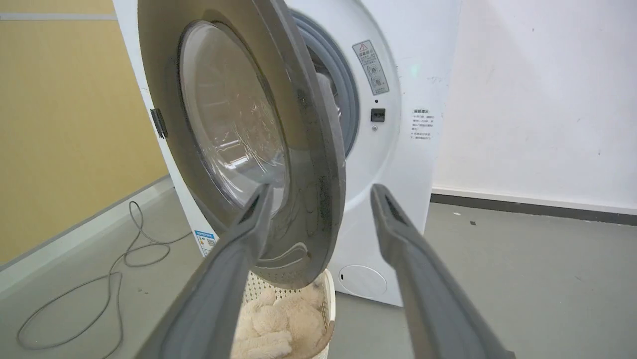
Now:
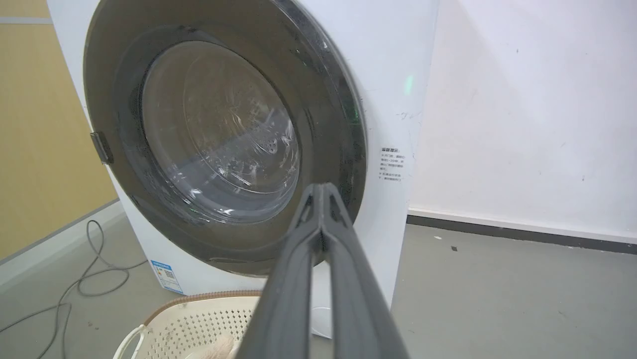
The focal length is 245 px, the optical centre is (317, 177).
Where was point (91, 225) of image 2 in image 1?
[133, 205]
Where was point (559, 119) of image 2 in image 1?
[574, 94]
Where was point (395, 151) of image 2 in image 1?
[426, 112]
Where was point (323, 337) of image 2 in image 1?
[357, 297]
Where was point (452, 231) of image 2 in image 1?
[470, 207]
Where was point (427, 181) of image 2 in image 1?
[446, 159]
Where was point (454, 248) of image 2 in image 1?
[472, 223]
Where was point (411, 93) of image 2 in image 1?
[441, 60]
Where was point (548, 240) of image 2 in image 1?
[564, 215]
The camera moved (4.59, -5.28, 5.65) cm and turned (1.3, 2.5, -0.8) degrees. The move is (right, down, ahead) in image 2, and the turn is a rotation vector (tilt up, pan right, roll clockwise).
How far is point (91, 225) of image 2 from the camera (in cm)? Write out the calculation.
Match in image 1: (133, 205)
Lens distortion: too large to triangulate
Estimated depth ~ 97.2 cm
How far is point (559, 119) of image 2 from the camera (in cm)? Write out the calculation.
Match in image 1: (574, 94)
Lens distortion: too large to triangulate
Estimated depth ~ 66.0 cm
